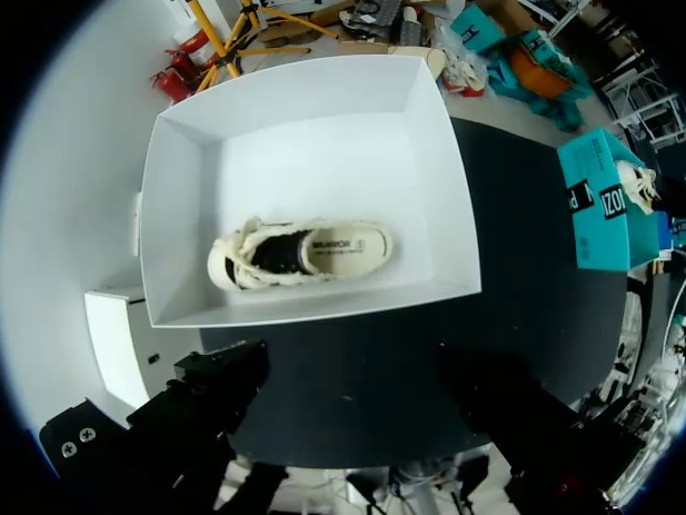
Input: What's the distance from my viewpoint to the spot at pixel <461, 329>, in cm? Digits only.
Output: 33.8
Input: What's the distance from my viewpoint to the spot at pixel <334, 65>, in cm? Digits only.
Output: 21.7
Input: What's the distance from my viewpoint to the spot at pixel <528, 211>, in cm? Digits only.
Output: 33.7
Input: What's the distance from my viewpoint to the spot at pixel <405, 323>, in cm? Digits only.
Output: 34.0
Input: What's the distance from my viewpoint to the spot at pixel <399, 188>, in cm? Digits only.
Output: 33.9
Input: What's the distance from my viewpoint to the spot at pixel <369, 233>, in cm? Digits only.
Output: 30.4
